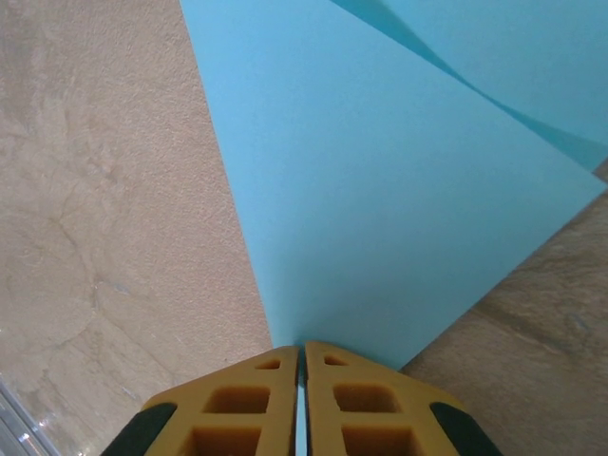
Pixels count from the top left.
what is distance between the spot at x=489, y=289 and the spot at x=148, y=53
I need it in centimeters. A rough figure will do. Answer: 10 centimetres
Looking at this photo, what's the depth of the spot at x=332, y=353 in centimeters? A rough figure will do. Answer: 8 centimetres
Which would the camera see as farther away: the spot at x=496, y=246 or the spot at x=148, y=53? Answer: the spot at x=148, y=53
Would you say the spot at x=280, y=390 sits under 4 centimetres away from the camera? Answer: no
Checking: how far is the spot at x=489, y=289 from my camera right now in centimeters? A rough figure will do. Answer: 7 centimetres
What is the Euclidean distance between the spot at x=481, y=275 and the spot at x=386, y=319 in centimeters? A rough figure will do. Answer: 2 centimetres
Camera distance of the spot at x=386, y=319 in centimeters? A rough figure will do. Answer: 8 centimetres
